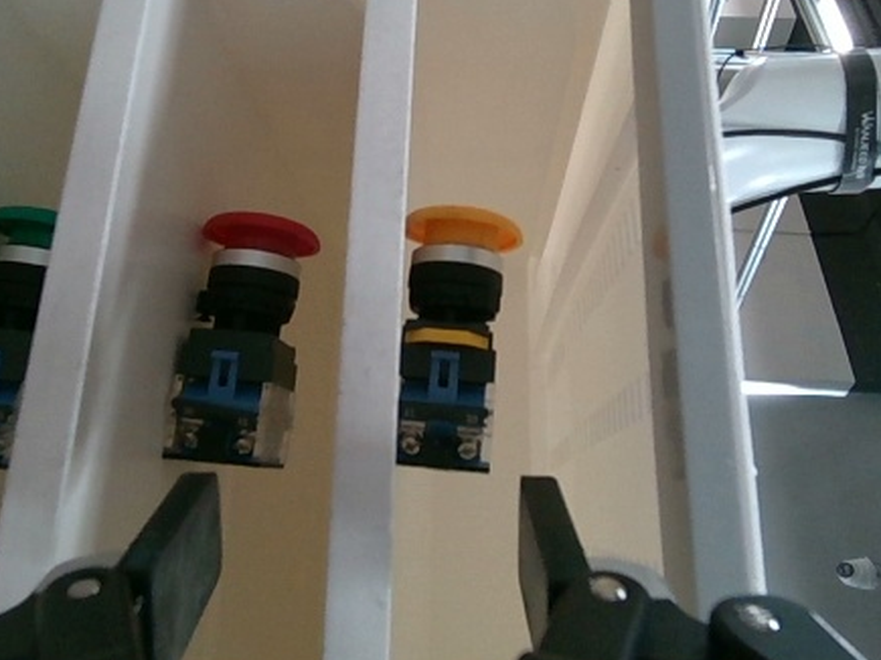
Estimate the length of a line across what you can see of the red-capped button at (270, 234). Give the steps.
True size ≈ 3.6 cm
Endpoints: (206, 224), (318, 242)
Size in pixels = √((318 - 206)² + (242 - 224)²) = 113 px
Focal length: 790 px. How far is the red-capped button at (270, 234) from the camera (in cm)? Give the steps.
Depth = focal length · true size / size in pixels = 790 · 3.6 / 113 = 25.2 cm
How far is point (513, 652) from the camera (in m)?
0.40
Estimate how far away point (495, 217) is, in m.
0.24
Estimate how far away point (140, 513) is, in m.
0.21
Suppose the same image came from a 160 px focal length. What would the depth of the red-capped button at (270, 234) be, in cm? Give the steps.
Depth = focal length · true size / size in pixels = 160 · 3.6 / 113 = 5.1 cm
